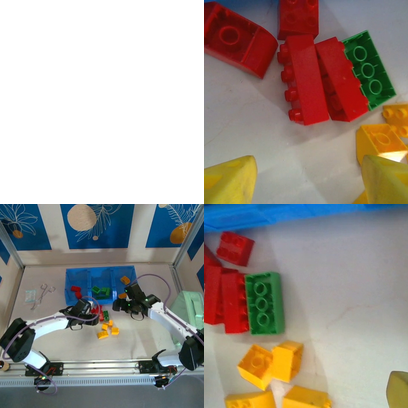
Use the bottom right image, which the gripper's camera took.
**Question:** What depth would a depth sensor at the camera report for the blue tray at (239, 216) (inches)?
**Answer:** 8.2 inches

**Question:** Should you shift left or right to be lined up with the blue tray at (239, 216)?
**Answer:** left

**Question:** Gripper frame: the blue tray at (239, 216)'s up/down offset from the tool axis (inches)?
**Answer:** up 1.9 inches

